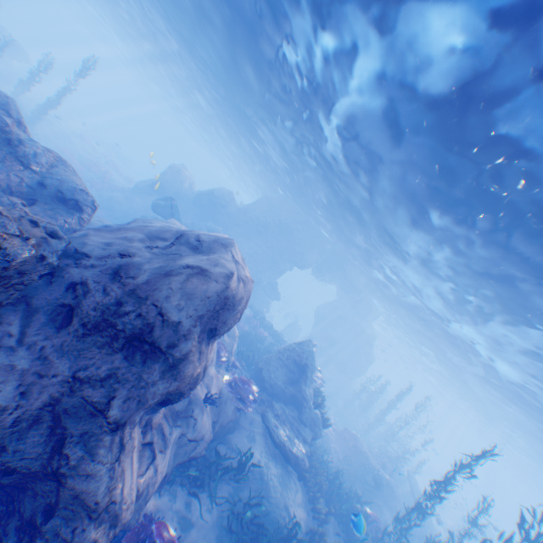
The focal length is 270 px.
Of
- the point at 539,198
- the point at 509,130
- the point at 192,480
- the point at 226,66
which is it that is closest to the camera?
the point at 509,130

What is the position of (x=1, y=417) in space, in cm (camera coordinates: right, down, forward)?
(-387, 209, 389)

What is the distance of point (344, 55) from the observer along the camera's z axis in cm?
916

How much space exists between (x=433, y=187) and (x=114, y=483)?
12.7 metres

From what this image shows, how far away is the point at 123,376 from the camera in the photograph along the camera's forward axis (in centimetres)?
456

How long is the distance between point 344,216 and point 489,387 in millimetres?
20602

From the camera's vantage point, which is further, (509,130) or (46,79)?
(46,79)

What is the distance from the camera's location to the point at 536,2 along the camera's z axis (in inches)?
192

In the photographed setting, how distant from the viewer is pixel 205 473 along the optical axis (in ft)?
29.1

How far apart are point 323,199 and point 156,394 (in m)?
19.5

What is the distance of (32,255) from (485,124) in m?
10.3

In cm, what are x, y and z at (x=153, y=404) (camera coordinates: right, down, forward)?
(-214, 240, 491)

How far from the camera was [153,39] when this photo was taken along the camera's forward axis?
25000 mm

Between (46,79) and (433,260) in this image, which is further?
(46,79)

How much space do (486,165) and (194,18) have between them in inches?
686

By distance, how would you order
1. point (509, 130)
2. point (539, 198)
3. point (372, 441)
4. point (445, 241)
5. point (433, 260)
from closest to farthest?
point (509, 130) → point (539, 198) → point (445, 241) → point (433, 260) → point (372, 441)

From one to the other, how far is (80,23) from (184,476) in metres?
87.5

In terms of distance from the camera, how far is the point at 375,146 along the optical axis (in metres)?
11.5

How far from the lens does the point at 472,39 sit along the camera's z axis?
6051 millimetres

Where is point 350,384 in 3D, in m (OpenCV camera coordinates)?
(10.25, 14.64, 35.09)

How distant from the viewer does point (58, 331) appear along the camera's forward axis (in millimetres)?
4496

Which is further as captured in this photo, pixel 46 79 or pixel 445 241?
pixel 46 79

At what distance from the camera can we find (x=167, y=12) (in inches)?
708
